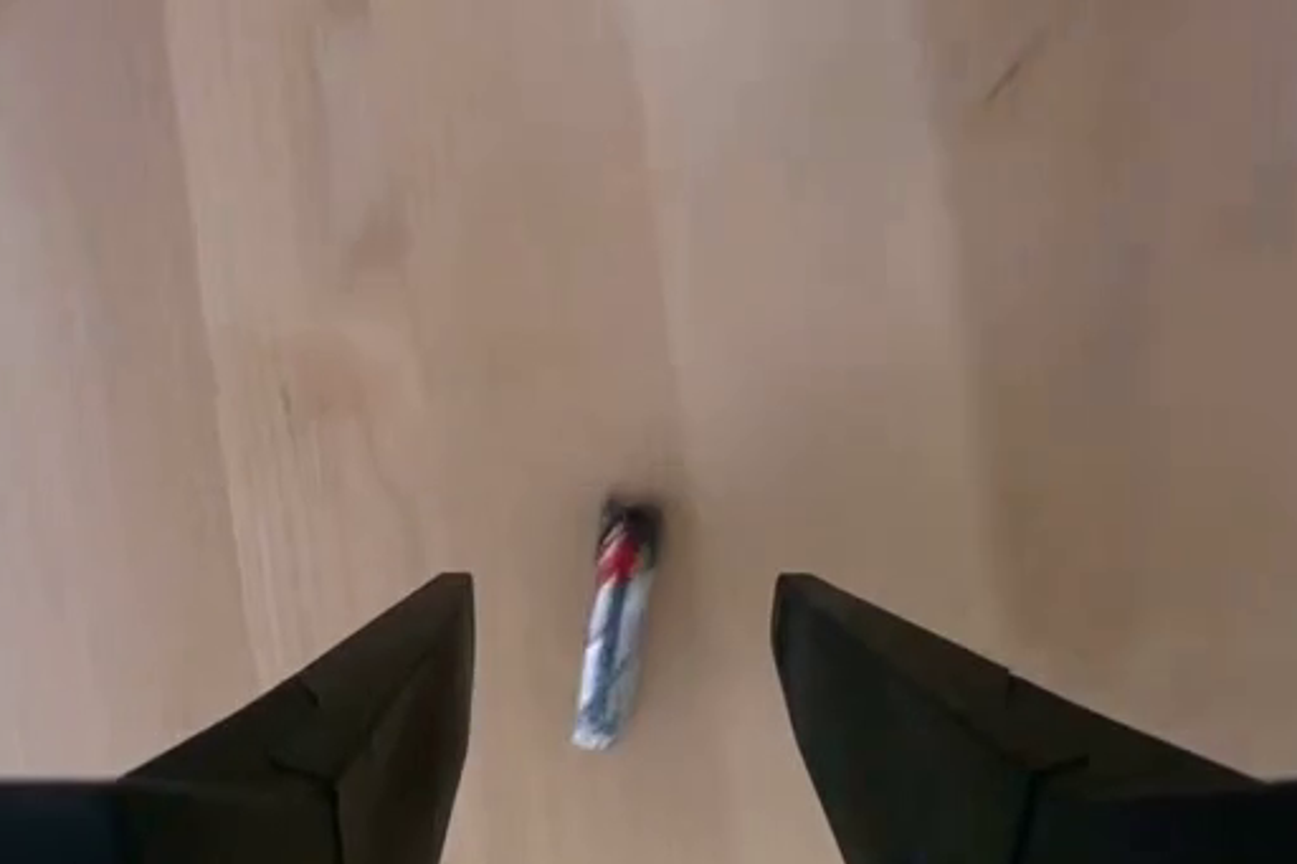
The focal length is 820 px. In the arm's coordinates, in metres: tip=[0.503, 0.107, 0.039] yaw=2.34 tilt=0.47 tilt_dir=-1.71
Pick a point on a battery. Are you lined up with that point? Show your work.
Battery: at (632, 520)
Spot straight below the gripper: (686, 579)
Gap right in the image ≈ -0.008 m
Gap up in the image ≈ 0.010 m
Image right, in the arm's axes = (cos(yaw), sin(yaw)) = (cos(2.34), sin(2.34)) = (-0.696, 0.718)
Image up, in the arm's axes = (-sin(yaw), cos(yaw)) = (-0.718, -0.696)
Move = gap right * image right + gap up * image up = -0.008 * (-0.696, 0.718) + 0.010 * (-0.718, -0.696) = (-0.002, -0.013) m
Target = tip + move = (0.503, 0.107) + (-0.002, -0.013) = (0.501, 0.094) m
Distance to move = sqrt((-0.002)^2 + (-0.013)^2) = 0.013 m
Lined up (within 0.02 m)? 0.013 < 0.02, so yes
